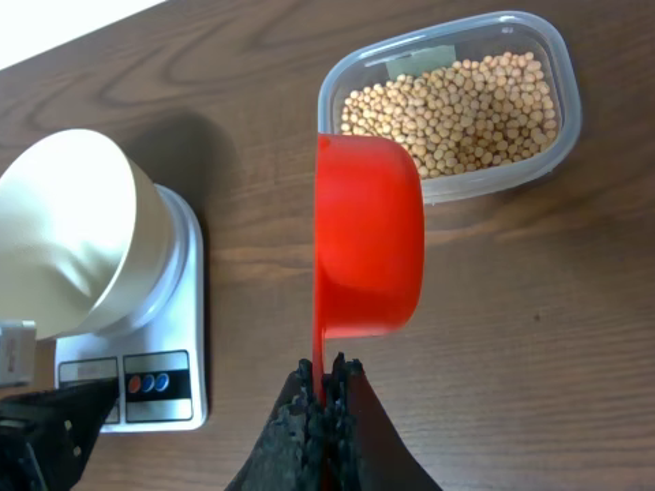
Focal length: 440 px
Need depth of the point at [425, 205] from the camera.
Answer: About 344 mm.
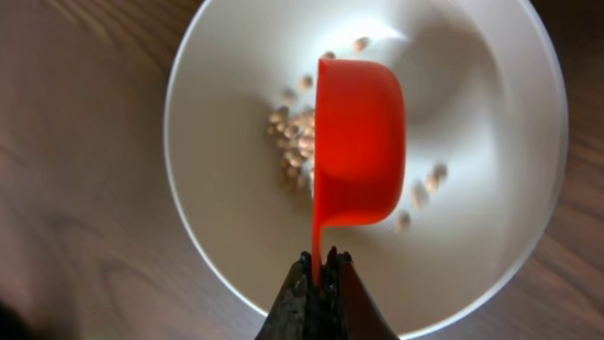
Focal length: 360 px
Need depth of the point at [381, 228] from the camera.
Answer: About 198 mm.
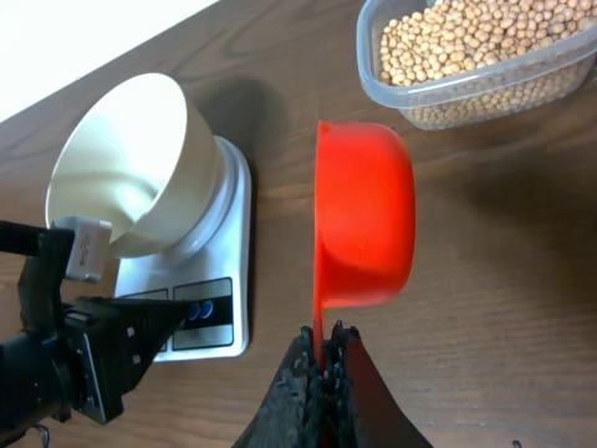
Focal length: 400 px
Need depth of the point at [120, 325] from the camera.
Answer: About 270 mm.
